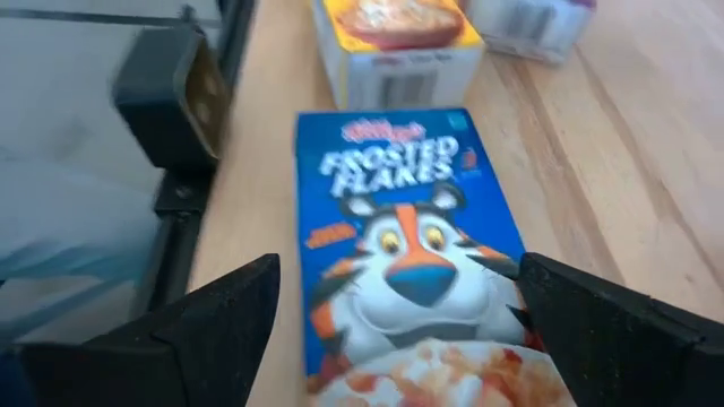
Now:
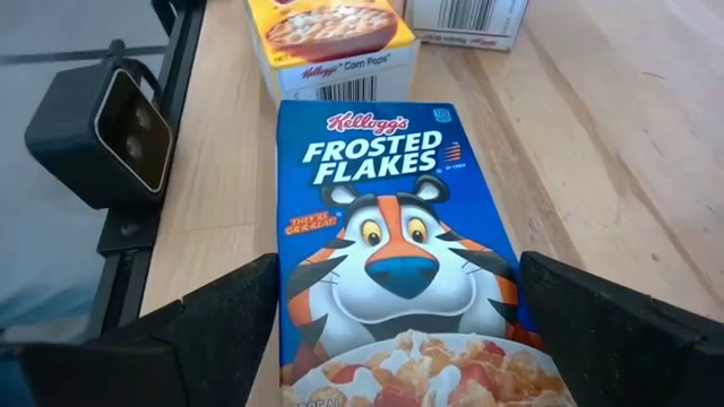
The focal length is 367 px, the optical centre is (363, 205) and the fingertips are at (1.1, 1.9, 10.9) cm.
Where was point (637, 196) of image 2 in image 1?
[674, 217]
